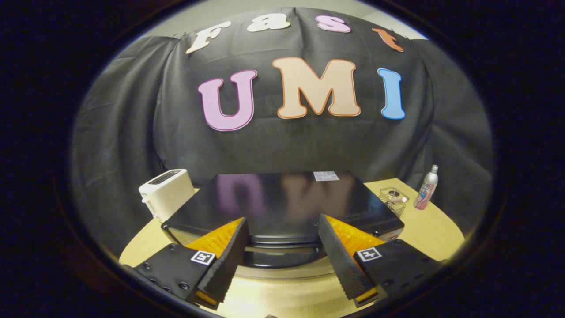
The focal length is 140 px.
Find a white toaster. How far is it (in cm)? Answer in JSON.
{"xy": [167, 193], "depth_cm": 33.4}
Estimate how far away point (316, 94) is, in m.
0.498
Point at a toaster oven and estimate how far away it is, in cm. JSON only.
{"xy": [282, 199], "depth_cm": 21.1}
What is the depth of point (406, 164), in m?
0.597
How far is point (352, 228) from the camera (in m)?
0.107
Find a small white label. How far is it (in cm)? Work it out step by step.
Location: (326, 176)
Endpoints: (314, 176), (337, 175)
Size in the image = √((337 − 314)² + (176 − 175)²) = 23 px
True size ≈ 4.7 cm
Distance = focal length × true size ÷ size in the image = 140 × 4.7 ÷ 23 = 28.6 cm
